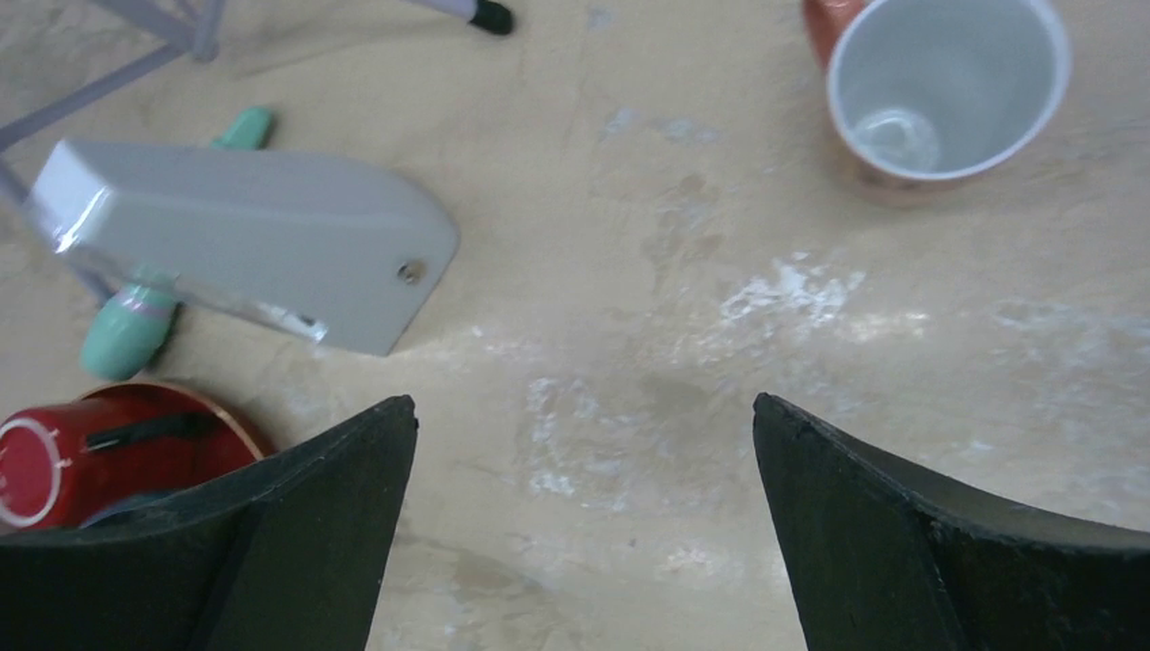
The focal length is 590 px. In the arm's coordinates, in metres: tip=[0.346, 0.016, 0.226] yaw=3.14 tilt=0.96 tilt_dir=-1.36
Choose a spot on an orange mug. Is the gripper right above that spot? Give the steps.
Orange mug: pixel (948, 71)
Spot straight below the gripper: (686, 417)
Gap right in the picture ≈ 0.134 m
Gap up in the picture ≈ 0.161 m
Picture right, in the arm's axes = (cos(yaw), sin(yaw)) = (cos(3.14), sin(3.14)) = (-1.000, 0.002)
Picture up, in the arm's axes = (-sin(yaw), cos(yaw)) = (-0.002, -1.000)
Move = gap right · picture right + gap up · picture up = 0.134 · (-1.000, 0.002) + 0.161 · (-0.002, -1.000) = (-0.134, -0.161) m
Goal = tip + move = (0.346, 0.016) + (-0.134, -0.161) = (0.212, -0.145) m
Distance to move = √((-0.134)² + (-0.161)²) = 0.209 m
Lined up (within 0.02 m)? 0.209 ≥ 0.02, so no
